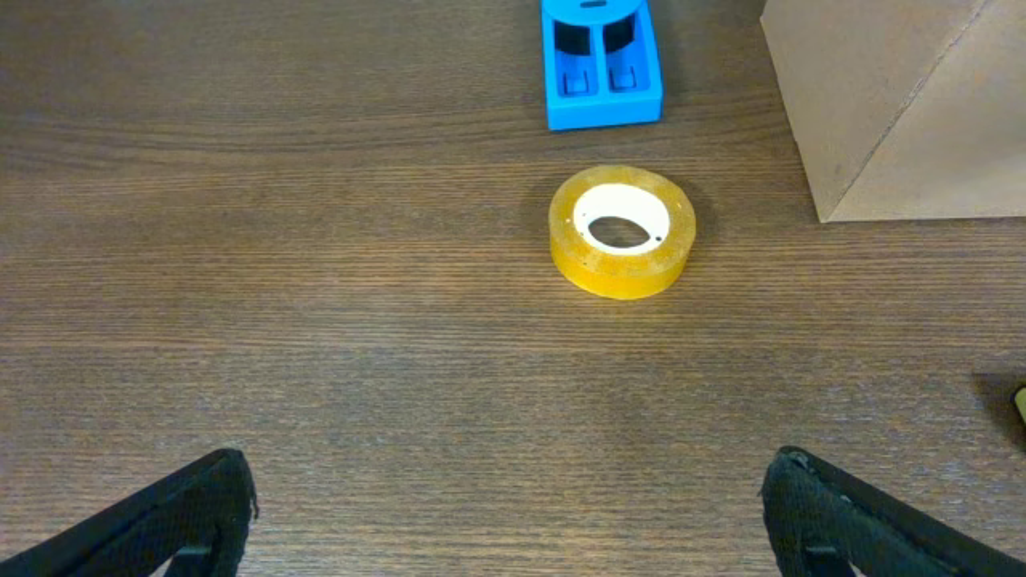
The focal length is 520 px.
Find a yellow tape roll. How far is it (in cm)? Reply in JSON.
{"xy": [626, 193], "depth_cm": 21.1}
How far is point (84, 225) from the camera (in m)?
0.257
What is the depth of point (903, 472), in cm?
16.8
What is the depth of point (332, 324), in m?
0.216
